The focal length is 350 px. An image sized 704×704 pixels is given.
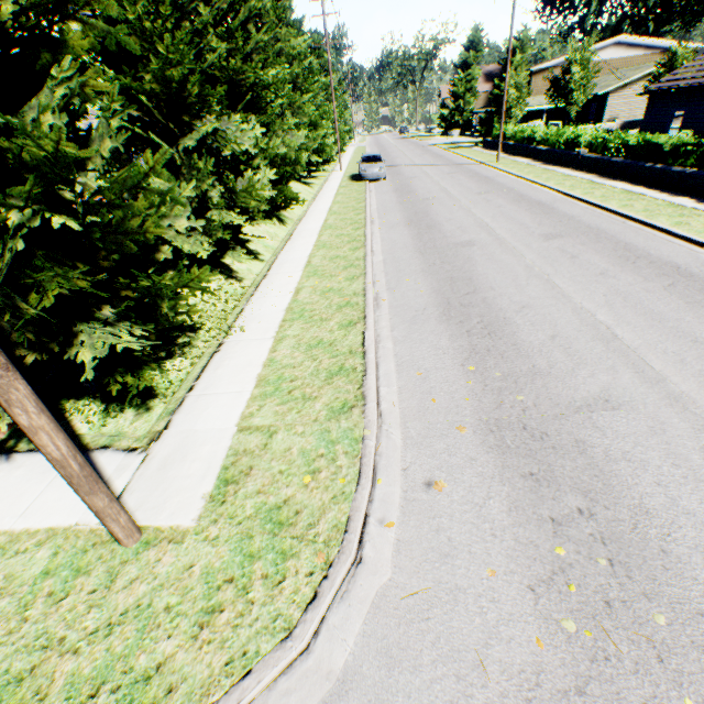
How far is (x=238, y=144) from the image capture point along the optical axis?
8375 millimetres

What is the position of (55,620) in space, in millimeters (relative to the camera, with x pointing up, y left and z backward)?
(-2546, 2806, -3332)

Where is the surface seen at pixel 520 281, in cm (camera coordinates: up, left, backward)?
(176, -419, -874)

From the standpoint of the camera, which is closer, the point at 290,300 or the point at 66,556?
the point at 66,556

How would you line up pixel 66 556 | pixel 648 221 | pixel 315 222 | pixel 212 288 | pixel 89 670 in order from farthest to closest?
1. pixel 315 222
2. pixel 648 221
3. pixel 212 288
4. pixel 66 556
5. pixel 89 670

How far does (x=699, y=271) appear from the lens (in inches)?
322

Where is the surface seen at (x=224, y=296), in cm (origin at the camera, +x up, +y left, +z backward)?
(148, 338, -938)

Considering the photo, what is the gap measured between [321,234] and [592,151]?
17.7m

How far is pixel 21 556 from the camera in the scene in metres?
3.92

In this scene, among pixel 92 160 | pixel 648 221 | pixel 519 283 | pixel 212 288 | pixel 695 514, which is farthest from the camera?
pixel 648 221

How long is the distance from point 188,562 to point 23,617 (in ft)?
5.02

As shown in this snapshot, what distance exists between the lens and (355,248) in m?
12.1

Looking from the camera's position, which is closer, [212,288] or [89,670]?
[89,670]

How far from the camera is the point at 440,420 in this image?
511 centimetres

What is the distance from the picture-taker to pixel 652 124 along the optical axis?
18734 millimetres

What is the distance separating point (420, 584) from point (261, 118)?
15.1m

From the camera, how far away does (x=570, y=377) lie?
5.56 metres

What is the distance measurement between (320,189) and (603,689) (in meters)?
25.9

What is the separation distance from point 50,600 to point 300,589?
253cm

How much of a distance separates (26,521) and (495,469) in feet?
18.9

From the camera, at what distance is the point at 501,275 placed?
30.0 ft

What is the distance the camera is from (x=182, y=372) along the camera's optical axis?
22.5 ft
